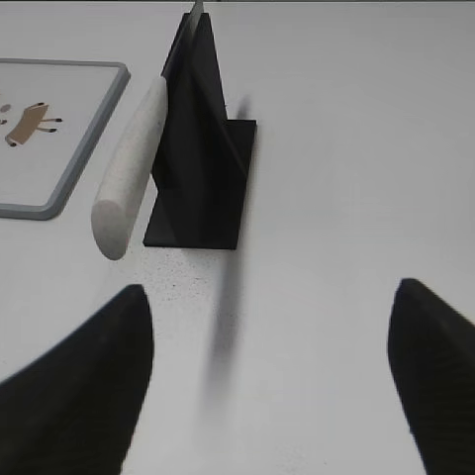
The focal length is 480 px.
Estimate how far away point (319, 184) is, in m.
0.437
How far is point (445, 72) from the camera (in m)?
0.528
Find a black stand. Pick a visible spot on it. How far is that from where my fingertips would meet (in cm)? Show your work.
Where the fingertips would meet: at (273, 321), depth ≈ 12.1 cm
Black stand: at (204, 152), depth ≈ 39.5 cm
Ahead = object depth - fingertip depth = 39.5 - 12.1 = 27.4 cm
Right of the fingertips ≈ -5.9 cm
Down from the fingertips ≈ -7.9 cm
Straight-line distance = sqrt(ahead^2 + right^2 + down^2) = sqrt(27.4^2 + (-5.9)^2 + (-7.9)^2) = 29.1 cm
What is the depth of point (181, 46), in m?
0.361
